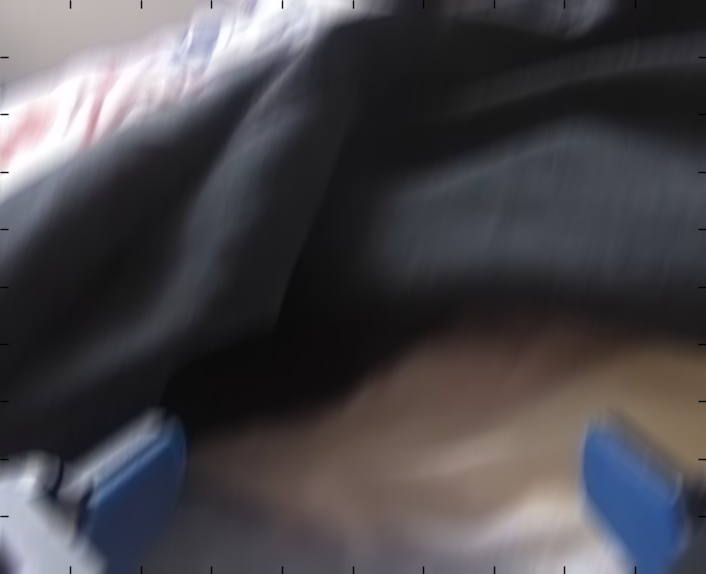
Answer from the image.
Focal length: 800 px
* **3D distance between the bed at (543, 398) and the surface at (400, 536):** 0.06 m.
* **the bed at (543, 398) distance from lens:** 0.23 m.
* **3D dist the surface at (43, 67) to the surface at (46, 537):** 1.99 m.
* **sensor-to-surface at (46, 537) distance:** 0.08 m.
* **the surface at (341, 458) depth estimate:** 0.24 m.
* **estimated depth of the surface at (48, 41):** 1.79 m.
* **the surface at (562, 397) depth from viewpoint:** 0.23 m.
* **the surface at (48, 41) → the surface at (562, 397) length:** 1.86 m.
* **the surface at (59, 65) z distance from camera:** 1.83 m.
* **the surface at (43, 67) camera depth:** 1.84 m.
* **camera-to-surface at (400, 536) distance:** 0.21 m.
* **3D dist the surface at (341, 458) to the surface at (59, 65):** 1.84 m.
